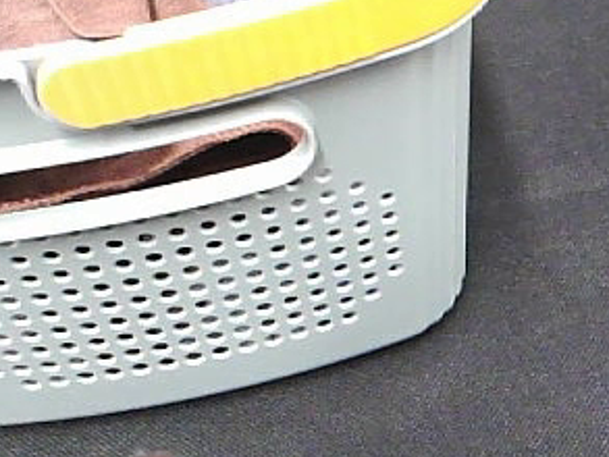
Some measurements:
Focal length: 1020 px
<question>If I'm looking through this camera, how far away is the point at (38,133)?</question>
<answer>29.8 centimeters</answer>
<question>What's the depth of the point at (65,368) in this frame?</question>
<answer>39.3 centimeters</answer>
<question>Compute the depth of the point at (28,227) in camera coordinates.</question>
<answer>32.8 centimeters</answer>
